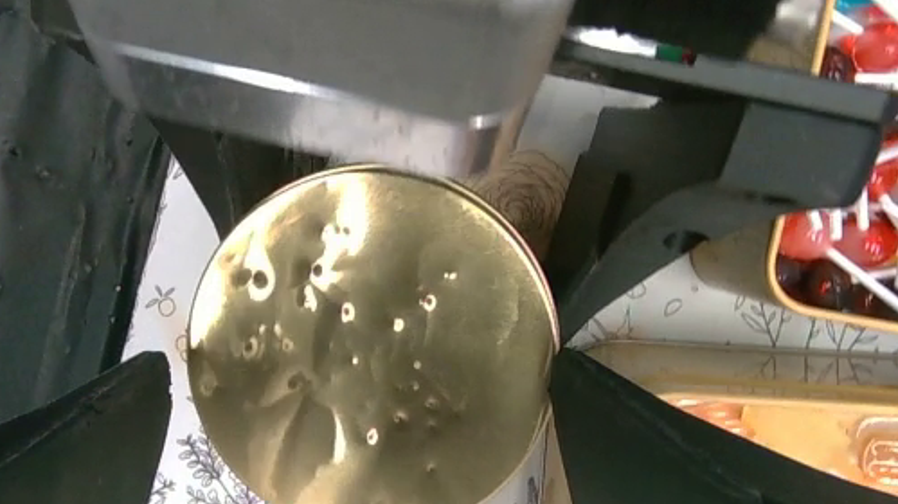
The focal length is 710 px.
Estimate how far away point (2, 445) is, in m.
0.09
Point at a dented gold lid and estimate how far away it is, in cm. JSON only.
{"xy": [375, 323], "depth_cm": 15.2}
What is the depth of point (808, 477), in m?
0.08
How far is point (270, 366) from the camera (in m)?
0.15
